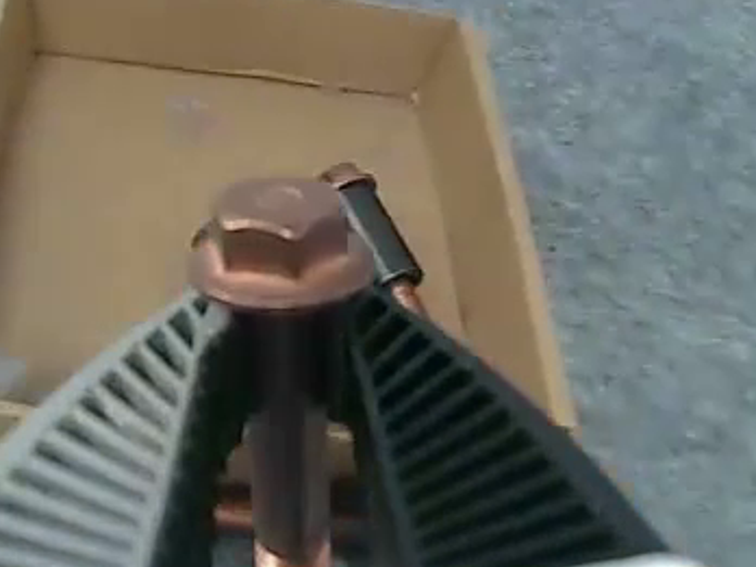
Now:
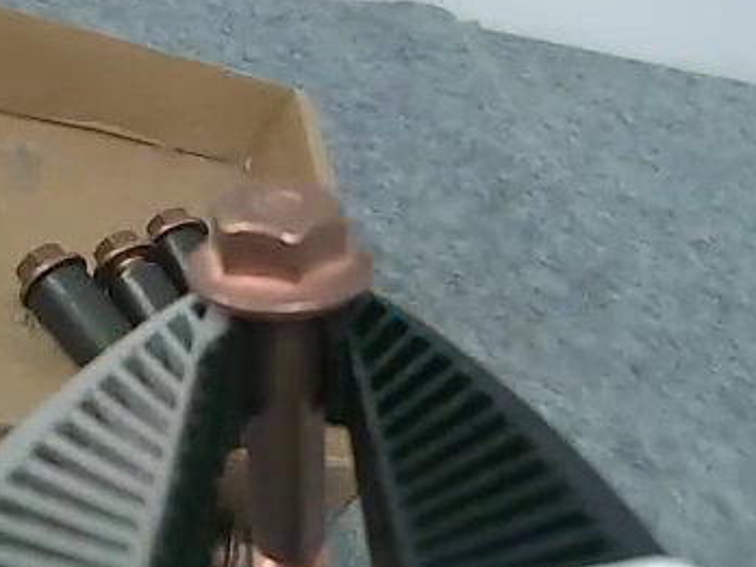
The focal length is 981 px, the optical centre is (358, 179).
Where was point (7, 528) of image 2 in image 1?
on the gripper
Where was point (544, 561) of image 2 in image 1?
on the gripper
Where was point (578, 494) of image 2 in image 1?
on the gripper
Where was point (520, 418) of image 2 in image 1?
on the gripper
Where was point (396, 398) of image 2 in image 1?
on the gripper
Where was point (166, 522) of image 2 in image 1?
on the gripper
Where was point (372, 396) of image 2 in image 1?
on the gripper
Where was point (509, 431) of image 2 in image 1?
on the gripper
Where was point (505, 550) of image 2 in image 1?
on the gripper
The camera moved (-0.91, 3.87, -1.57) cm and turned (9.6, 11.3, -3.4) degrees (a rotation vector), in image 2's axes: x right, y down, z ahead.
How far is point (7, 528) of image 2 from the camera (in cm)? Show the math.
In image 1: it moves with the camera, so can't triangulate
Estimated depth ≈ 8.3 cm
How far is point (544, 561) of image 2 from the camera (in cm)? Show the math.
In image 1: it moves with the camera, so can't triangulate
Estimated depth ≈ 8.2 cm
